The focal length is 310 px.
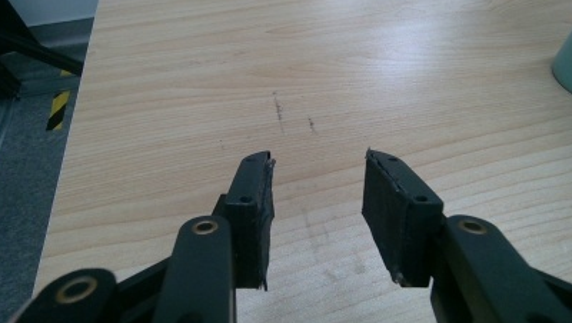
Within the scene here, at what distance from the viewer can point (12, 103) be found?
3.618 ft

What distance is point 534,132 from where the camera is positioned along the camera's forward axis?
0.211 meters

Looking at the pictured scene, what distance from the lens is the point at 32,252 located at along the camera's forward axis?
0.797 meters

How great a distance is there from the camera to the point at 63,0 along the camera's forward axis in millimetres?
1009

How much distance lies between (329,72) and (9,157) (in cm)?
115.6

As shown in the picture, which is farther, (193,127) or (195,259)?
(193,127)

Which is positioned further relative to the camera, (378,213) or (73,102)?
(73,102)

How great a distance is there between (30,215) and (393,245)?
1.074 m

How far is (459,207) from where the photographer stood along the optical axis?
0.180 metres

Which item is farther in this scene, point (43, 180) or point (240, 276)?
point (43, 180)

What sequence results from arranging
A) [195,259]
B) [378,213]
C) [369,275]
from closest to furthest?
1. [195,259]
2. [378,213]
3. [369,275]

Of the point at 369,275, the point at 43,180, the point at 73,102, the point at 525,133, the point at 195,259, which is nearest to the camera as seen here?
the point at 195,259

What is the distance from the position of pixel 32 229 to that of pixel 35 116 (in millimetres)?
450

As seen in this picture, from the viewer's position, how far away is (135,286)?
2.56 inches

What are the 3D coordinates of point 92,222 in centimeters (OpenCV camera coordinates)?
(-11.3, 3.5, 18.0)

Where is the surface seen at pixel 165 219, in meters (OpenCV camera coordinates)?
(-0.070, 0.034, 0.180)

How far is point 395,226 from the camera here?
0.082 meters

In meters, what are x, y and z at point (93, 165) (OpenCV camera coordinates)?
(-0.126, 0.002, 0.203)

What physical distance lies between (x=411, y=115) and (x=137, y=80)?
0.698ft

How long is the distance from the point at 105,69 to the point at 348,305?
10.08 inches

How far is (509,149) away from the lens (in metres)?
0.203

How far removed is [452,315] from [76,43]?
4.583 ft

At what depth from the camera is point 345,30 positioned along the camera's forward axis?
28.1cm
